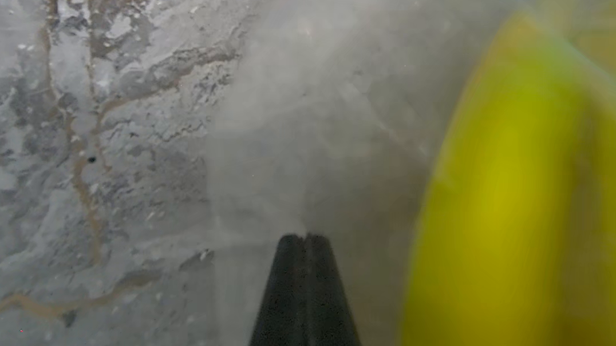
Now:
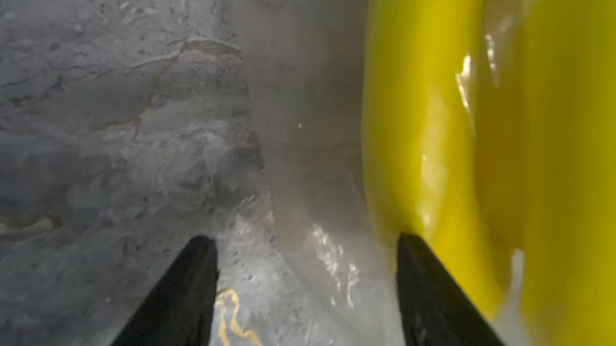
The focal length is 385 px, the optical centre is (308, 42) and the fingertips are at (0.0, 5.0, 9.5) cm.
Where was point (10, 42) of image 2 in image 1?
[190, 345]
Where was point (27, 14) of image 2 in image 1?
[202, 316]
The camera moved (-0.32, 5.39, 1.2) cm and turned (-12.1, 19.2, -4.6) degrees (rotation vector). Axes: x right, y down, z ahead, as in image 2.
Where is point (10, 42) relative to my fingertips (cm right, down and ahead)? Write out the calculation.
Same point in image 1: (190, 345)
Lens distortion: small, but non-square pixels can throw off triangulation
Estimated depth ≈ 9.4 cm
Right of the camera = (x - centre x) * depth / focal length = (10 - 308) * 9.4 / 385 = -7.3 cm
Down from the camera = (y - centre y) * depth / focal length = (42 - 42) * 9.4 / 385 = 0.0 cm
From the fingertips = (right, down, depth) - fingertips = (-7.3, 0.0, 9.4) - (0.0, 5.0, 9.5) = (-7.3, -5.0, -0.1) cm
If I closed now, would that point be between the fingertips? no
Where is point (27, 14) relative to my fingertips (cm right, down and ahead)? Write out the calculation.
Same point in image 1: (202, 316)
Lens distortion: small, but non-square pixels can throw off triangulation
Estimated depth ≈ 9.6 cm
Right of the camera = (x - centre x) * depth / focal length = (27 - 308) * 9.6 / 385 = -7.0 cm
Down from the camera = (y - centre y) * depth / focal length = (14 - 42) * 9.6 / 385 = -0.7 cm
From the fingertips = (right, down, depth) - fingertips = (-7.0, -0.7, 9.6) - (0.0, 5.0, 9.5) = (-7.0, -5.7, 0.1) cm
If I closed now, would that point be between the fingertips? no
